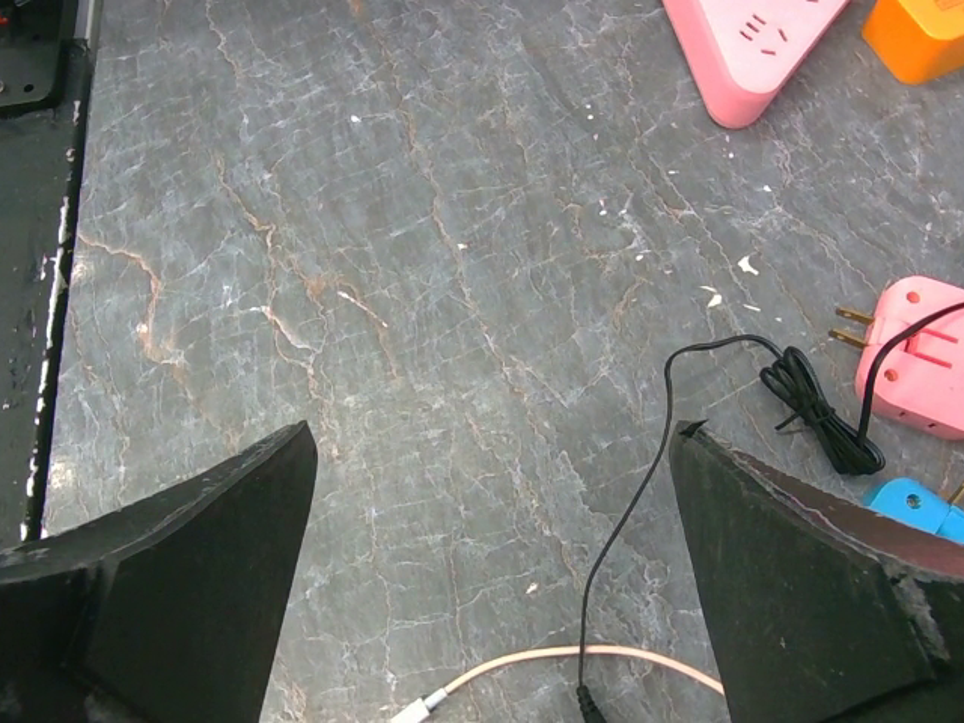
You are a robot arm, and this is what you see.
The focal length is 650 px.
1. Moving your eyes upward from the bottom of the picture, which do you hit first: the teal USB block located at (902, 500) or the plug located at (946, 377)?
the teal USB block
2. From the camera's view, which side of the gripper is the plug not on, left or right?
left
3. Which way does the plug travel if it's shoved inward, toward the photo's middle, left or right?
left
